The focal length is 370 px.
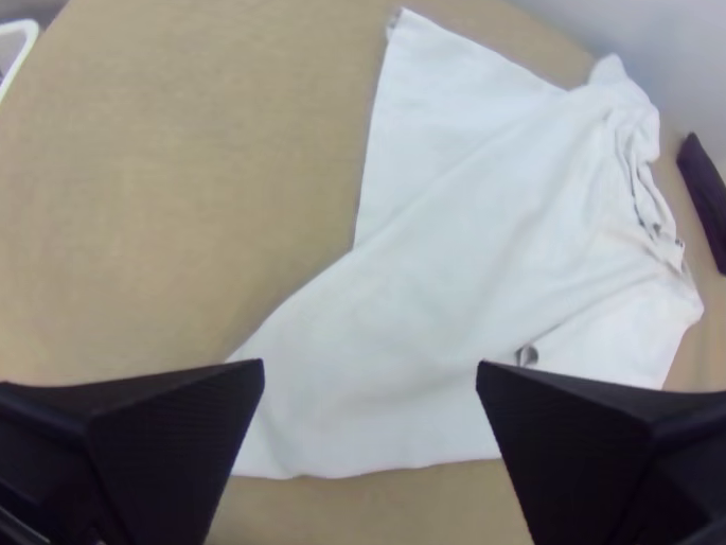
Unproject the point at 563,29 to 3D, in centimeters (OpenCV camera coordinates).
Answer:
(33.9, -41.7, 45.1)

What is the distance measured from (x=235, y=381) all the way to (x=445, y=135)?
0.272 metres

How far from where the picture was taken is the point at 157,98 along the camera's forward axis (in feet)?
0.733

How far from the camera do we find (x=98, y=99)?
0.680ft

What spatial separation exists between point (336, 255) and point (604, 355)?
0.286m

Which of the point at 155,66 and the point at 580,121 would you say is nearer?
the point at 155,66

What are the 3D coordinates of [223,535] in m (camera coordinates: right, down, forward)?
(-0.093, 0.172, 0.181)

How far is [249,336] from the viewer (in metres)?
0.215

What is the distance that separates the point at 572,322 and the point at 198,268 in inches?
12.34

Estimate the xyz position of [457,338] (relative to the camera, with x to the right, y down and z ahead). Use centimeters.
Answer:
(6.8, 4.8, 25.7)

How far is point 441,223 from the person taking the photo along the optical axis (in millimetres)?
273

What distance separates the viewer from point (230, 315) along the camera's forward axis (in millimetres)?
215

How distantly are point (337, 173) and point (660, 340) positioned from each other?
434 millimetres

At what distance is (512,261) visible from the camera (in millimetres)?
287

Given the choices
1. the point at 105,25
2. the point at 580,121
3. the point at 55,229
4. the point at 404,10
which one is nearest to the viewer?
the point at 55,229

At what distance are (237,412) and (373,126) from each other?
0.242 m

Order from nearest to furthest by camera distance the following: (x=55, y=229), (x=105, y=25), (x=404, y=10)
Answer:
(x=55, y=229) → (x=105, y=25) → (x=404, y=10)

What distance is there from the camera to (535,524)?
6.5 cm

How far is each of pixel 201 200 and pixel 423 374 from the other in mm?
190

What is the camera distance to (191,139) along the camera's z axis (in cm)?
22.7

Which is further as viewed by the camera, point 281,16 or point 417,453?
point 281,16

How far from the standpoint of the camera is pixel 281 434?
209 mm

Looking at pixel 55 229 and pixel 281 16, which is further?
pixel 281 16
